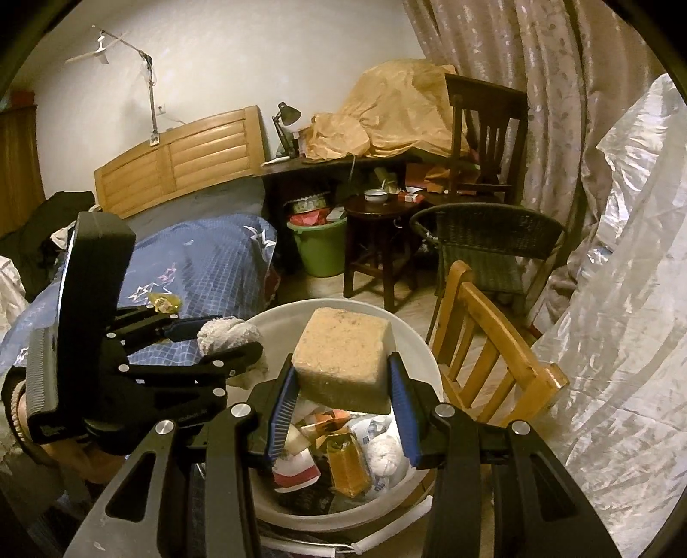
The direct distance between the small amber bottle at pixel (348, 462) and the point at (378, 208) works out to 885 mm.
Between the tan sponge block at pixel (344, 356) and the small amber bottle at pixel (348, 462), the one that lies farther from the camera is the small amber bottle.
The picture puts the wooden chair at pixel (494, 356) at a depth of 311 mm.
